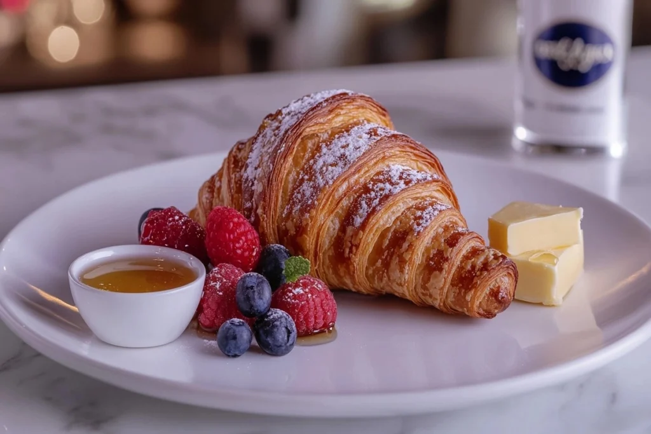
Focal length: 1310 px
How broad is the white cup at x=137, y=307?

46 millimeters

Does the croissant at x=361, y=207 measure wider than 100 millimeters across?

no

How wide must the gripper open to fit around the blueberry at x=275, y=332?

16 millimeters

